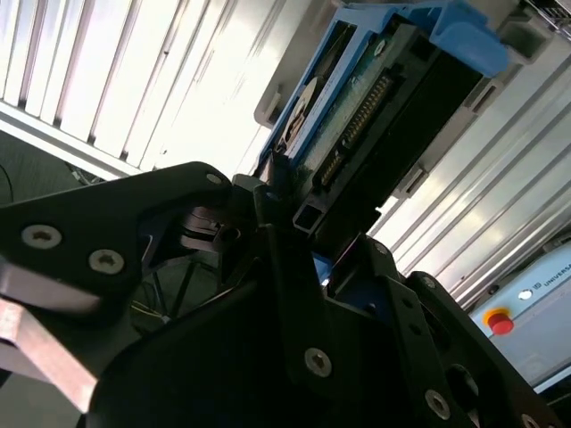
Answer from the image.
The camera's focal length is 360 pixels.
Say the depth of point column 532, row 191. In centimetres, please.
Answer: About 43.2 centimetres.
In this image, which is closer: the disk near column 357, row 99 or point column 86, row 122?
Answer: The disk near column 357, row 99.
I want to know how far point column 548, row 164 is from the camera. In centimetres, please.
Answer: About 41.4 centimetres.
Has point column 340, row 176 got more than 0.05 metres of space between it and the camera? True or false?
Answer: True.
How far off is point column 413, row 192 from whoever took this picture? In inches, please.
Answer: About 15.9 inches.
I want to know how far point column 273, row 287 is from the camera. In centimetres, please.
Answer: About 7.8 centimetres.
